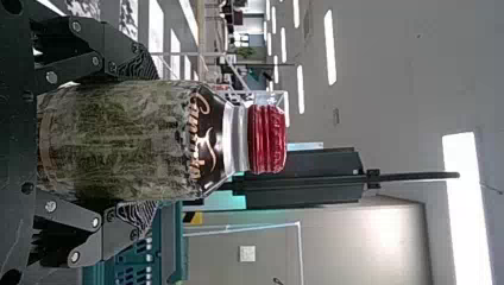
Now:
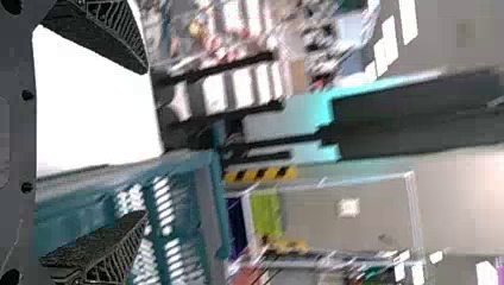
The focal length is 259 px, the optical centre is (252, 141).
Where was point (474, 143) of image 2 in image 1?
[341, 199]
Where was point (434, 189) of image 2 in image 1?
[315, 236]
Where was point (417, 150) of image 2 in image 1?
[306, 202]
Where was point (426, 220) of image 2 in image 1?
[308, 263]
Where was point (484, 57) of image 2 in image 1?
[347, 136]
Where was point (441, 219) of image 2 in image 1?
[319, 262]
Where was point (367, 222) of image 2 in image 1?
[263, 267]
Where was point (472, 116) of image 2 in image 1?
[340, 180]
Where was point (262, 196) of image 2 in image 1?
hidden
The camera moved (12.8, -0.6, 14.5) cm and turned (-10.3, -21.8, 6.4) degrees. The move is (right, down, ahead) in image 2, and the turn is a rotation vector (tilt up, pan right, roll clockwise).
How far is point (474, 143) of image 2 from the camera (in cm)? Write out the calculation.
In image 1: (341, 199)
Lens distortion: small
Without the rotation = (341, 199) rotated by (10.3, 21.8, -6.4) degrees = (476, 140)
Disparity in y = 140 - 143 = -3 px, too small to triangulate
Depth by eye ≈ 115.0 cm
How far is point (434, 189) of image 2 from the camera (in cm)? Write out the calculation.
In image 1: (315, 236)
Lens distortion: small
Without the rotation = (315, 236) rotated by (10.3, 21.8, -6.4) degrees = (440, 184)
Disparity in x = 440 - 434 = 6 px, too small to triangulate
Depth by eye ≈ 176.7 cm
